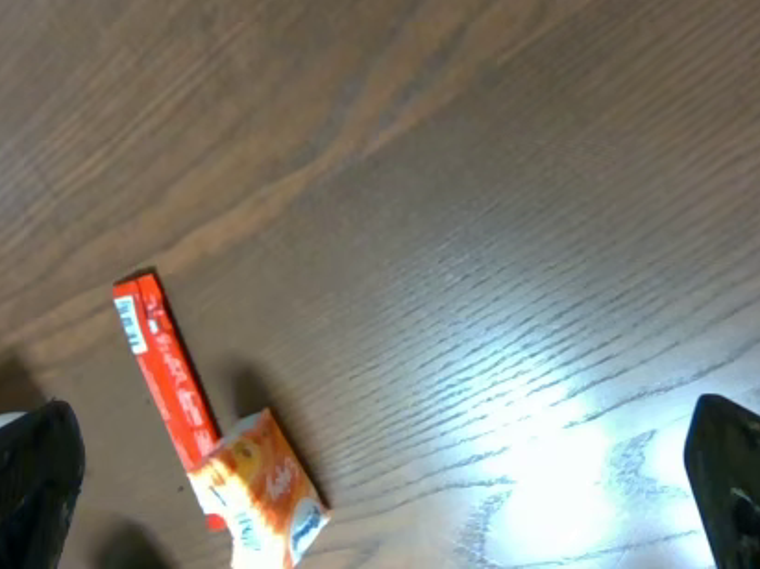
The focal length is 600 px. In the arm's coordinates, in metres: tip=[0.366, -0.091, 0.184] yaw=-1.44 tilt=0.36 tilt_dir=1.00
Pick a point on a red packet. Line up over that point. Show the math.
Red packet: pixel (154, 338)
Spot straight below the gripper: (492, 230)
Gap right in the picture ≈ -0.184 m
Gap up in the picture ≈ -0.072 m
Picture right, in the arm's axes = (cos(yaw), sin(yaw)) = (cos(-1.44), sin(-1.44)) = (0.130, -0.991)
Picture up, in the arm's axes = (-sin(yaw), cos(yaw)) = (0.991, 0.130)
Move = gap right × picture right + gap up × picture up = -0.184 × (0.130, -0.991) + (-0.072) × (0.991, 0.130) = (-0.095, 0.173) m
New position = tip + move = (0.366, -0.091) + (-0.095, 0.173) = (0.271, 0.082) m
Distance to move = √((-0.095)² + 0.173²) = 0.197 m
Already lined up (within 0.02 m)? 0.197 ≥ 0.02, so no
